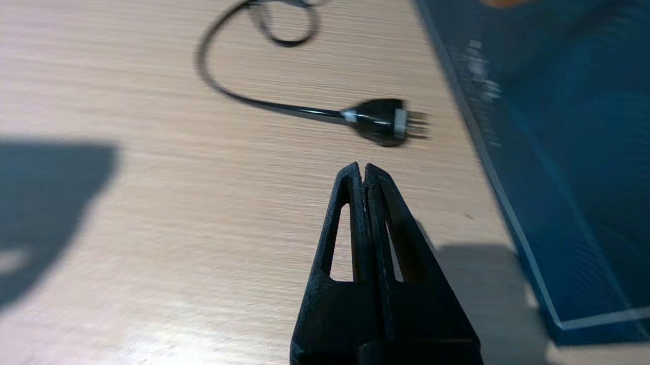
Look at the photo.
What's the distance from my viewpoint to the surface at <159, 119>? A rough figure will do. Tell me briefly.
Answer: About 26 centimeters.
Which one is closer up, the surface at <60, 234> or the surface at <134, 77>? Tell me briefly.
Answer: That's the surface at <60, 234>.
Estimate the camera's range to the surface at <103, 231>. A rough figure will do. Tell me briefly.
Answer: About 22 centimeters from the camera.
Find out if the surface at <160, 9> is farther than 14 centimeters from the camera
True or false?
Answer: True
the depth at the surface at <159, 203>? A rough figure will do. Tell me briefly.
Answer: The surface at <159, 203> sits about 23 centimeters away.
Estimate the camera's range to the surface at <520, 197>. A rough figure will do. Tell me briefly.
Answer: 20 centimeters or so.
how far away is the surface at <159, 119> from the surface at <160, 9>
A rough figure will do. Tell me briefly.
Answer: About 12 centimeters, straight-line.
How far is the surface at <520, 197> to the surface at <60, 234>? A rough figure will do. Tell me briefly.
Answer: Around 28 centimeters.
